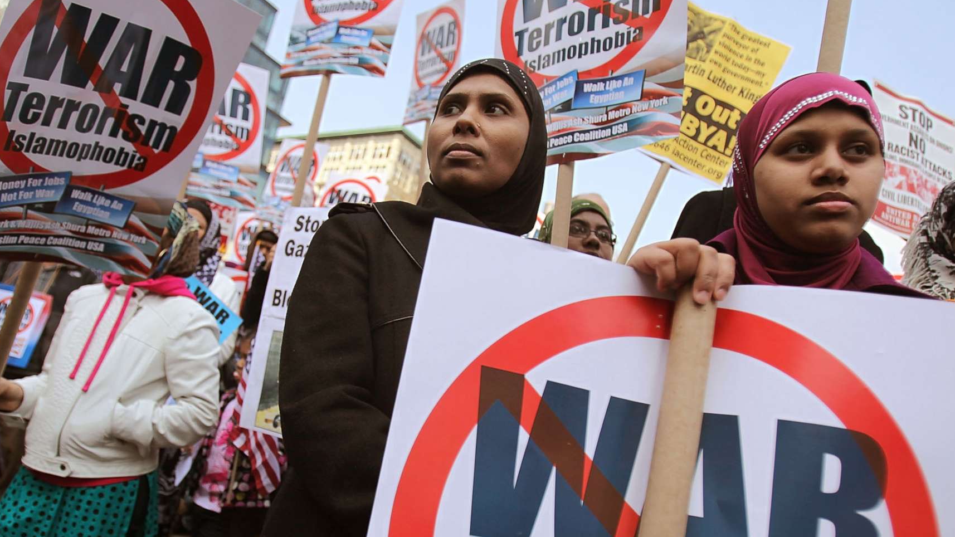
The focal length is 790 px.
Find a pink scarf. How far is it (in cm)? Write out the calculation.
Position in the image: (749, 218)
Edge pixels: (792, 284), (794, 79)
Size in the image = √((794 − 792)² + (284 − 79)²) = 205 px
Actual size ≈ 26.0 cm
Distance = focal length × actual size ÷ size in the image = 790 × 26.0 ÷ 205 = 100.2 cm
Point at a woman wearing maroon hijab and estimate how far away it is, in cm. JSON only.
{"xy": [820, 247], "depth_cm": 95.6}
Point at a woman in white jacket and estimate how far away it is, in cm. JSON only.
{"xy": [71, 512], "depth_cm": 180.5}
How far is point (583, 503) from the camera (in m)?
0.77
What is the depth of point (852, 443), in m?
0.76
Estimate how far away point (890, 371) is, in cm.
76.6
